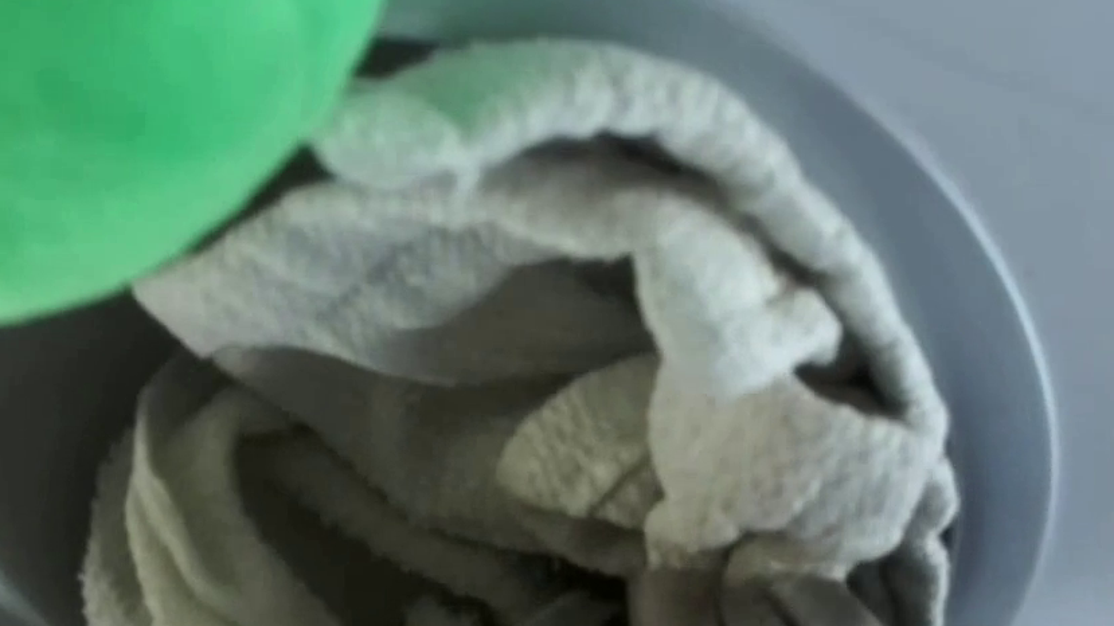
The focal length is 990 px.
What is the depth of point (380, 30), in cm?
9.4
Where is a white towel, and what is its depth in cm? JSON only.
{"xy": [548, 328], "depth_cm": 11.2}
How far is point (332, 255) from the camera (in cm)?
10.1
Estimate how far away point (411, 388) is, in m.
0.122
